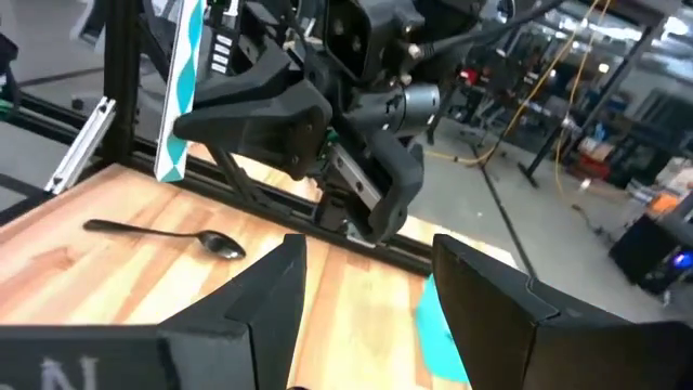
From the fingertips, the distance to the spoon comes to 419 mm.
